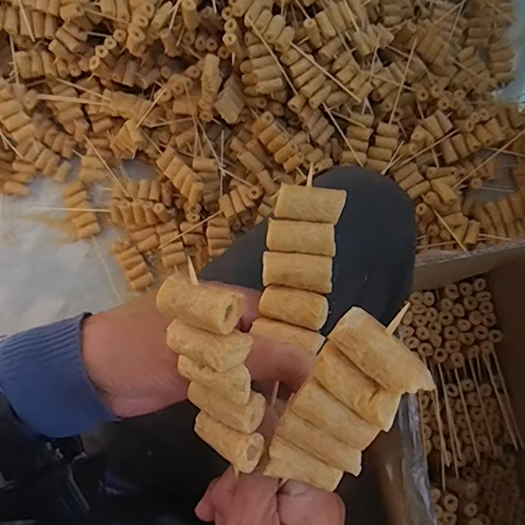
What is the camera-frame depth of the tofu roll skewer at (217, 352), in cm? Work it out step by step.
Edges: (189, 257), (247, 473)
True size across the line of sight ≈ 10.1 cm
Size in the image = √((247 - 189)² + (473 - 257)²) = 224 px
Focal length ≈ 470 px
Distance = focal length × true size / size in the image = 470 × 10.1 / 224 = 21.2 cm
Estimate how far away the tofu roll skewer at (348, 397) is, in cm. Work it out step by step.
Edges: (407, 308), (263, 472)
True size across the line of sight ≈ 9.2 cm
Size in the image = √((407 - 263)² + (472 - 308)²) = 218 px
Distance = focal length × true size / size in the image = 470 × 9.2 / 218 = 19.8 cm
